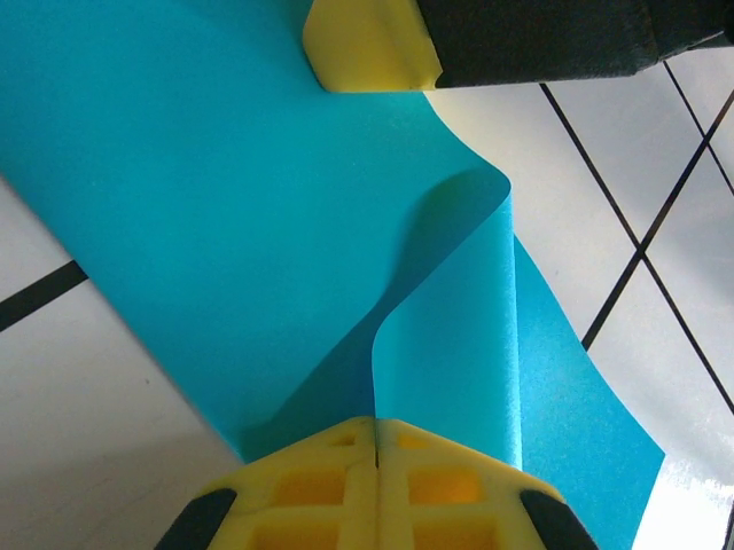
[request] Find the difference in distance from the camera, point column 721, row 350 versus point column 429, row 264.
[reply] 8.1cm.
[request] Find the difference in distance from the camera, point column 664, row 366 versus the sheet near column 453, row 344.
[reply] 6.1cm.
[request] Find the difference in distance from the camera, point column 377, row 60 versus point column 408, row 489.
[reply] 2.6cm.
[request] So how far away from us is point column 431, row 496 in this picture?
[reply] 7.3cm.
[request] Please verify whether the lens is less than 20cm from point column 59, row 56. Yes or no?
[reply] Yes.
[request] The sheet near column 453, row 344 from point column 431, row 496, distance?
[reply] 4.0cm.
